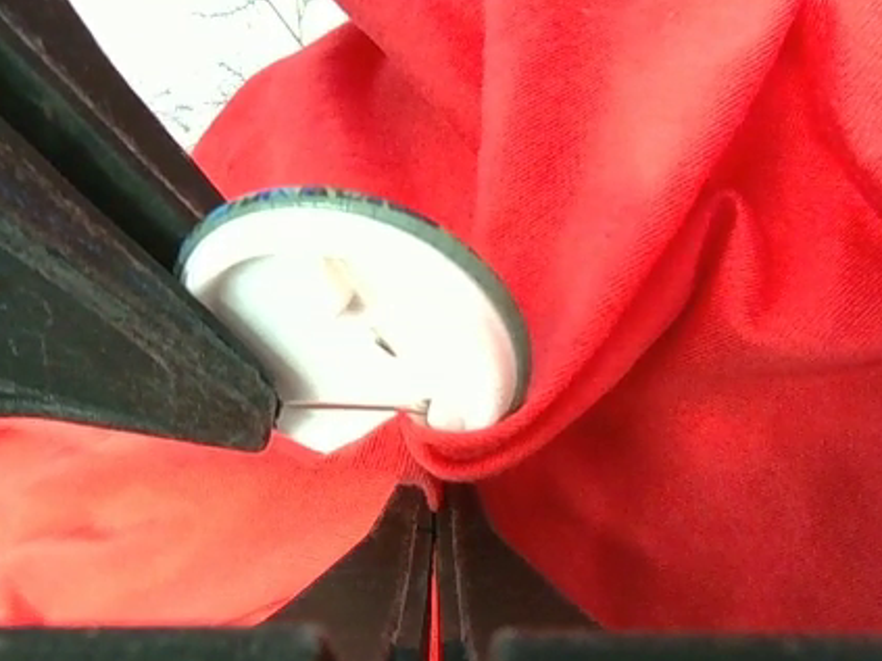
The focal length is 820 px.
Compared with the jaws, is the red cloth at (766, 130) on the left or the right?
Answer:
Hmm, right.
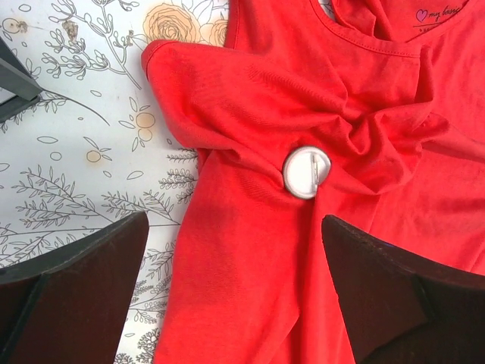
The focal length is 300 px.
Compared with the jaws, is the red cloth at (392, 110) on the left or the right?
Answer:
Hmm, right.
